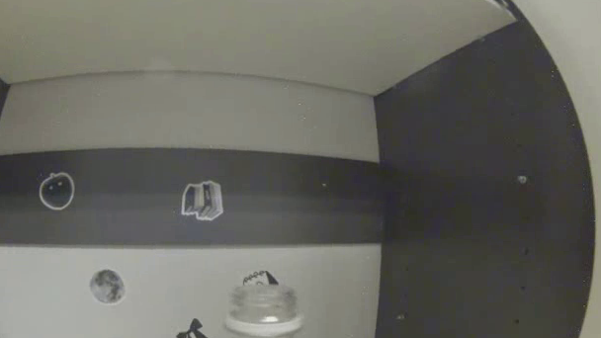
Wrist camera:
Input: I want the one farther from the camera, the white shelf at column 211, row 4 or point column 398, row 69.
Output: Point column 398, row 69 is the farther one.
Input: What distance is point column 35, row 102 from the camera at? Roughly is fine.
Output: The camera is 279 mm from point column 35, row 102.
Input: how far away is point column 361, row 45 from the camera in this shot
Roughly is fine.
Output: The depth is 324 mm.
